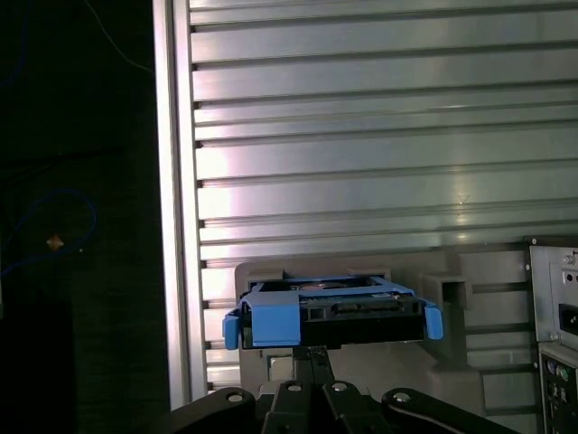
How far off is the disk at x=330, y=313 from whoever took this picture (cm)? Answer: 19.6 centimeters
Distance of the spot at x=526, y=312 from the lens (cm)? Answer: 34.6 centimeters
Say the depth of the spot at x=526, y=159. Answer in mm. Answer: 353 millimeters
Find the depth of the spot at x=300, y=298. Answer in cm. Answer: 22.0 centimeters
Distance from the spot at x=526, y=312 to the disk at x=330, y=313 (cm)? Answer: 26.1 centimeters
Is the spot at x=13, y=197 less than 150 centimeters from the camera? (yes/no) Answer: yes
